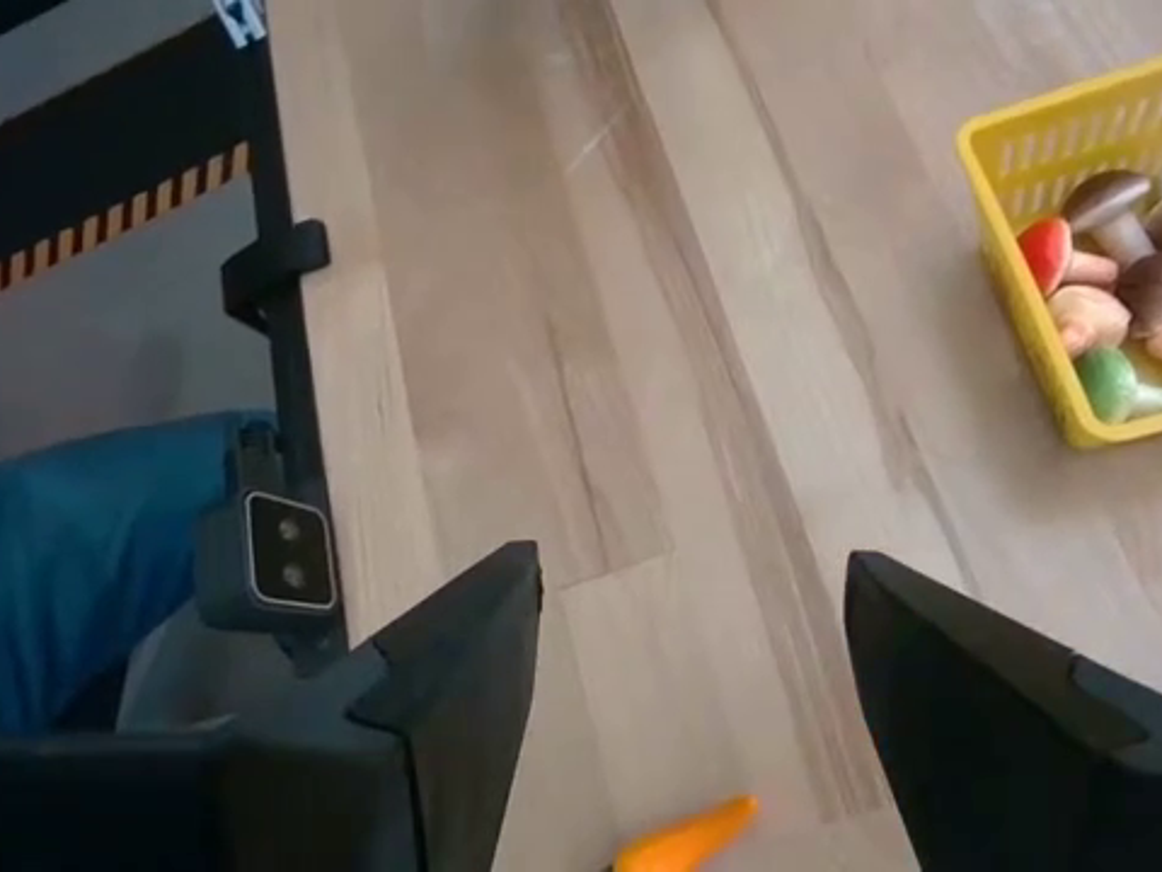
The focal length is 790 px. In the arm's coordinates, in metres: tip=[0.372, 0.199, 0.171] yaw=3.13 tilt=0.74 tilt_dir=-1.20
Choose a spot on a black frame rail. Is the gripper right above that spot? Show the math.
Black frame rail: at (284, 364)
Going straight down, the gripper lands at: (825, 651)
Offset right in the image ≈ -0.234 m
Offset up in the image ≈ 0.130 m
Image right, in the arm's axes = (cos(yaw), sin(yaw)) = (cos(3.13), sin(3.13)) = (-1.000, 0.012)
Image up, in the arm's axes = (-sin(yaw), cos(yaw)) = (-0.012, -1.000)
Move = offset right * image right + offset up * image up = -0.234 * (-1.000, 0.012) + 0.130 * (-0.012, -1.000) = (0.232, -0.133) m
New position = tip + move = (0.372, 0.199) + (0.232, -0.133) = (0.604, 0.066) m
Distance to move = sqrt(0.232^2 + (-0.133)^2) = 0.267 m
Lined up (within 0.02 m)? 0.267 >= 0.02, so no
